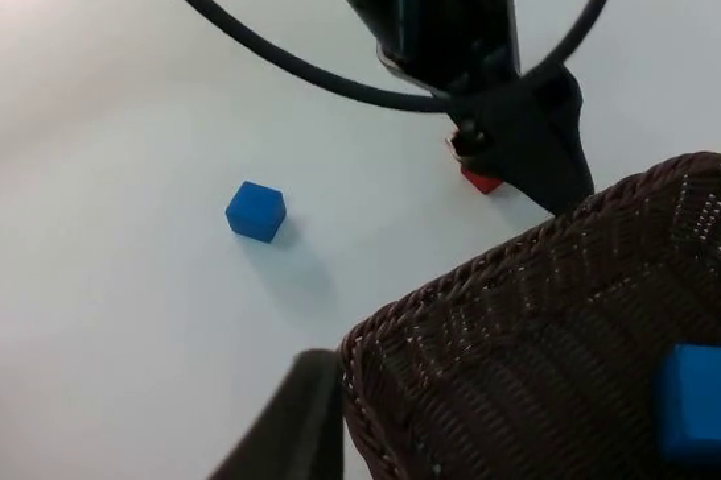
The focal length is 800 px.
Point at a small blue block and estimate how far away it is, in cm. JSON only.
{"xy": [256, 210], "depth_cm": 54.6}
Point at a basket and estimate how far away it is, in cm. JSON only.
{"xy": [483, 288], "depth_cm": 47.0}
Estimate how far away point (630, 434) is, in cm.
46.7
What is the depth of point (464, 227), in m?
0.56
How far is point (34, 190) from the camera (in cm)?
59.4
